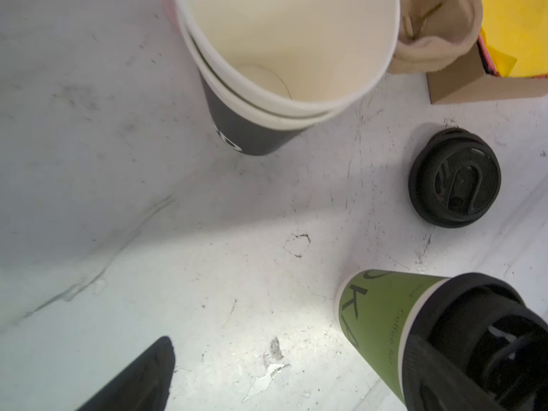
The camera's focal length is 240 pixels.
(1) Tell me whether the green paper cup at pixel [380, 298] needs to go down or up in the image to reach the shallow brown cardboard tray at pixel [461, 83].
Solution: up
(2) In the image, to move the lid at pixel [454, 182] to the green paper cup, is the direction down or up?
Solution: down
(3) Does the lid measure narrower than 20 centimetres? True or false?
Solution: true
